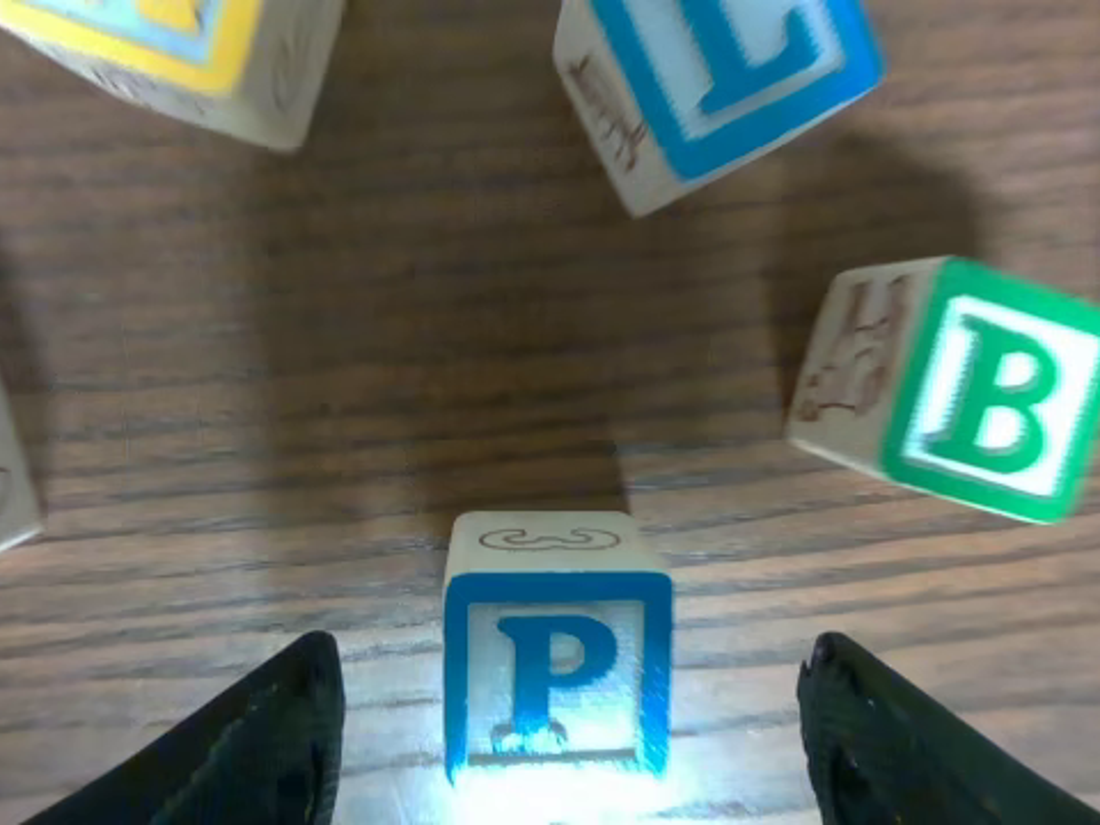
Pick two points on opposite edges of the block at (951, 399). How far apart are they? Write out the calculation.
Physical size ≈ 3.0 cm
Edges: (923, 488), (992, 272)
Size in the image = √((992 - 923)² + (488 - 272)²) = 227 px
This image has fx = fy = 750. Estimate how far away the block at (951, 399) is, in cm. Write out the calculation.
Depth = focal length · physical size / size in the image = 750 · 3.0 / 227 = 9.9 cm
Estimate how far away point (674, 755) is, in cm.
13.3
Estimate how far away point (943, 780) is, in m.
0.062
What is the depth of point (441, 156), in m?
0.117
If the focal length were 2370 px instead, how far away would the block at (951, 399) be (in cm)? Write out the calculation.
Depth = focal length · physical size / size in the image = 2370 · 3.0 / 227 = 31.3 cm
